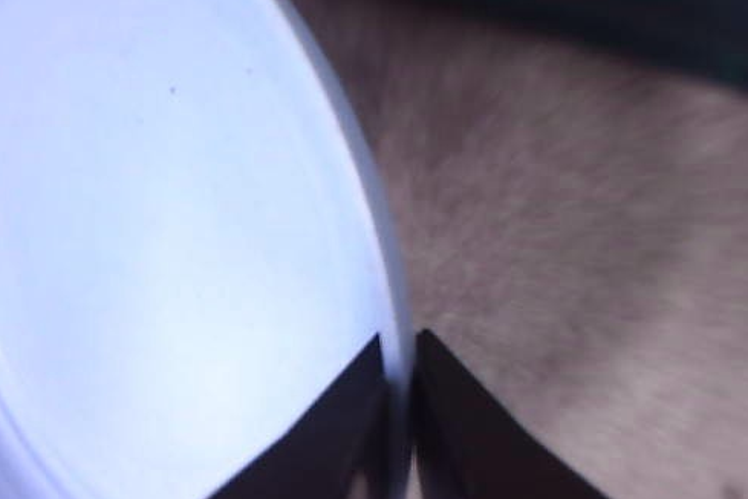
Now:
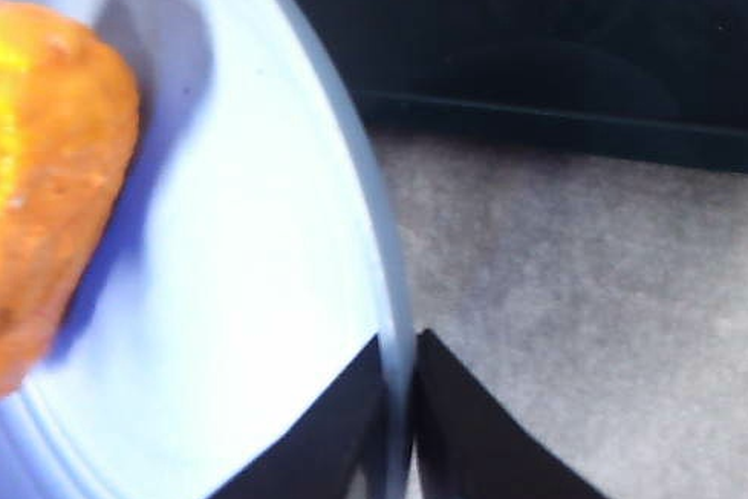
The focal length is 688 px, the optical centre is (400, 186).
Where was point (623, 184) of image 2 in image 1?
[576, 70]
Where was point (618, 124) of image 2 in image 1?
[589, 10]
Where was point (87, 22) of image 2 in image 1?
out of view
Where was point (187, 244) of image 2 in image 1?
[154, 12]
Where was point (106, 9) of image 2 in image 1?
out of view
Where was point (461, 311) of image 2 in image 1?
[385, 170]
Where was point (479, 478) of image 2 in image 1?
on the gripper
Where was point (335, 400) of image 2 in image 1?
on the gripper
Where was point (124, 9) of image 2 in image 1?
out of view
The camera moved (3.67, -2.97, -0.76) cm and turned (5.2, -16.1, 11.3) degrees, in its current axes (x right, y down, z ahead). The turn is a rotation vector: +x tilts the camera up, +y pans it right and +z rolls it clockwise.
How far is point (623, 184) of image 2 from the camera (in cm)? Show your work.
Match in image 1: (576, 70)
Lens distortion: small
With the camera's turn undone = (576, 70) rotated by (-5.2, 16.1, -11.3) degrees = (775, 68)
Parallax in x = 775 − 623 = 152 px
Pixels from centre = 775 − 400 = 375 px
Depth = (focal length × move right − pixels from centre × move ahead) ÷ parallax = (688 × 3.67 − 375 × (-0.76)) ÷ 152 = (2524.96 − (-285)) ÷ 152 = 2809.96 ÷ 152 = 18.5 cm
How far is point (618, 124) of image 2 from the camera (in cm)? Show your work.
Match in image 1: (589, 10)
Lens distortion: small
With the camera's turn undone = (589, 10) rotated by (-5.2, 16.1, -11.3) degrees = (774, 2)
Parallax in x = 774 − 618 = 156 px
Pixels from centre = 774 − 400 = 374 px
Depth = (focal length × move right − pixels from centre × move ahead) ÷ parallax = (688 × 3.67 − 374 × (-0.76)) ÷ 156 = (2524.96 − (-284.24)) ÷ 156 = 2809.2 ÷ 156 = 18.0 cm
